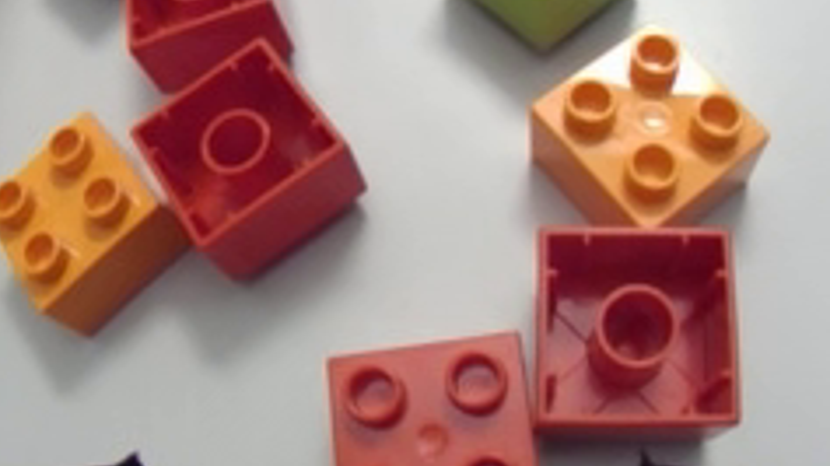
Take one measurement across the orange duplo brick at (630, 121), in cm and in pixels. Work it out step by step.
Real span ≈ 3.2 cm
Edges: (586, 71), (706, 208)
Apparent span = √((706 − 586)² + (208 − 71)²) = 182 px
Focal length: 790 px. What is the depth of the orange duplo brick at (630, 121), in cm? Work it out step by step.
Distance = focal length × real span / apparent span = 790 × 3.2 / 182 = 13.9 cm
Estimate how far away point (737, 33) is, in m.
0.155
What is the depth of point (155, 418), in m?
0.149
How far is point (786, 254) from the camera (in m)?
0.138
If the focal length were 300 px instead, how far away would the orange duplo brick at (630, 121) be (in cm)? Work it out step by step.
Distance = focal length × real span / apparent span = 300 × 3.2 / 182 = 5.3 cm
